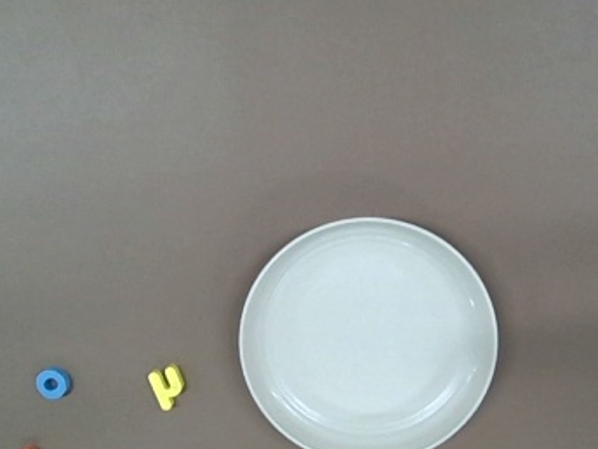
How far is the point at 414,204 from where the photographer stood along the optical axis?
51.4cm

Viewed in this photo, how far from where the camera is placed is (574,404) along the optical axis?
1.713ft

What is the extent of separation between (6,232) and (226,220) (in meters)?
0.17

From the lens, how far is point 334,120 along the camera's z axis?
0.51 m

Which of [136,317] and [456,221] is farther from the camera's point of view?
[136,317]

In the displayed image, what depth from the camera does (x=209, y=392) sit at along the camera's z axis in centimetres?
55.1

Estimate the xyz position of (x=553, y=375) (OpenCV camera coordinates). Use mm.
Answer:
(206, 121, 521)

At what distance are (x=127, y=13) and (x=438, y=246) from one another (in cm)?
28.6

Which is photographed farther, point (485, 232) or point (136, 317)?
point (136, 317)

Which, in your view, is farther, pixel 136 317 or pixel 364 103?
pixel 136 317

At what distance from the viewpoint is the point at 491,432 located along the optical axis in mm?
533

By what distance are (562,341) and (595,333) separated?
0.089ft

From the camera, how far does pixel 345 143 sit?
20.22 inches

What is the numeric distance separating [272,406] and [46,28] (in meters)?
0.33

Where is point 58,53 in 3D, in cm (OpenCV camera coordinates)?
(-17.7, -12.6, 52.5)

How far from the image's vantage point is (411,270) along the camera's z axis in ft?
1.70

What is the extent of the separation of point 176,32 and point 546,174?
0.30 meters

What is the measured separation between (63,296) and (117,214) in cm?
8.2

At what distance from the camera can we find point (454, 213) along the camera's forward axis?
51.2cm

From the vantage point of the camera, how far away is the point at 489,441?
21.01 inches

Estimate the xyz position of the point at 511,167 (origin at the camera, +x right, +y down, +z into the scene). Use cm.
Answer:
(16.2, -4.3, 50.3)
